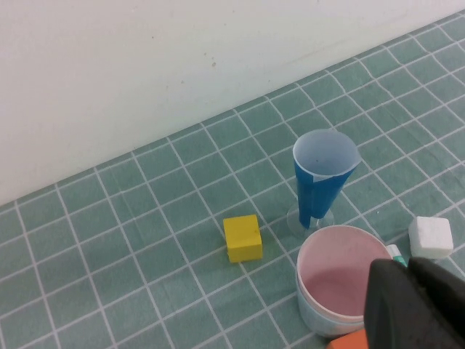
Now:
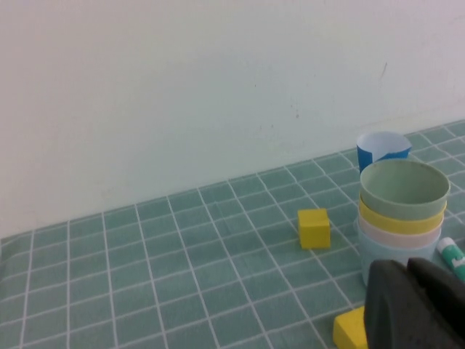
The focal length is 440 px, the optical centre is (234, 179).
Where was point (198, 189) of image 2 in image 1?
[96, 170]
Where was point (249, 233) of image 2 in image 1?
[167, 241]
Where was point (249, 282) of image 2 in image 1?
[173, 324]
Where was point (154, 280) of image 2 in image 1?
[57, 330]
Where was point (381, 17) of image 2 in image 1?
out of view
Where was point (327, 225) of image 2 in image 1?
[259, 243]
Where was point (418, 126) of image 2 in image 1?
[357, 49]
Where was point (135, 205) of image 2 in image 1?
[16, 203]
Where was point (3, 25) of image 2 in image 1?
out of view
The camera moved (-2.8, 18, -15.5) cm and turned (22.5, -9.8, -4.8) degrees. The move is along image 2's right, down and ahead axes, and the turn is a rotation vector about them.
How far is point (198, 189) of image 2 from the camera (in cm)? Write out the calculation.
In image 1: (96, 170)
Lens distortion: small
Corrected for the turn = (96, 170) rotated by (-22.5, 9.8, 4.8) degrees = (163, 339)
Shift in y = 339 - 189 = 150 px
Pixels from centre = 339 - 179 = 160 px
Depth = (focal length * move down - pixels from centre * move ahead) / shift = (440 * 18 - 160 * (-15.5)) / 150 = (7920 - (-2480)) / 150 = 10400 / 150 = 69.3 cm
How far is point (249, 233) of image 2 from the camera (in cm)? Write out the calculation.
In image 1: (167, 241)
Lens distortion: small
Corrected for the turn = (167, 241) rotated by (-22.5, 9.8, 4.8) degrees = (226, 433)
Shift in y = 433 - 233 = 200 px
Pixels from centre = 433 - 179 = 254 px
Depth = (focal length * move down - pixels from centre * move ahead) / shift = (440 * 18 - 254 * (-15.5)) / 200 = (7920 - (-3937)) / 200 = 11857 / 200 = 59.3 cm
